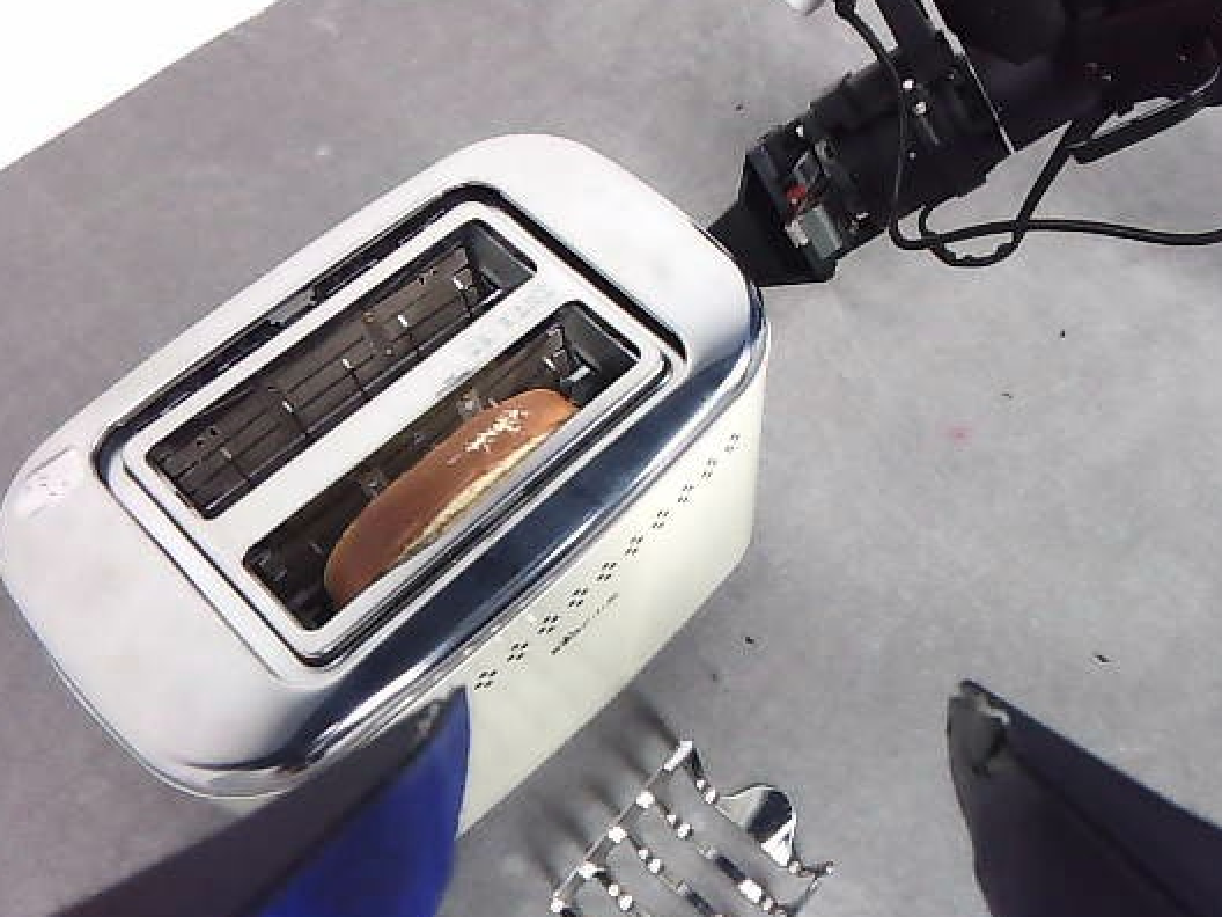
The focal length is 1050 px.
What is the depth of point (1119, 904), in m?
0.09
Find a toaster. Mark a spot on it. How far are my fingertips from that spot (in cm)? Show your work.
Where the fingertips would meet: at (711, 720), depth ≈ 13.3 cm
Toaster: at (172, 524), depth ≈ 33.0 cm
Ahead = object depth − fingertip depth = 33.0 − 13.3 = 19.7 cm
Right of the fingertips ≈ -16.8 cm
Down from the fingertips ≈ -2.2 cm
Total distance = √(ahead² + right² + down²) = √(19.7² + (-16.8)² + (-2.2)²) = 26.0 cm
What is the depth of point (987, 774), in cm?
11.7
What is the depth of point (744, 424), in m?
0.38
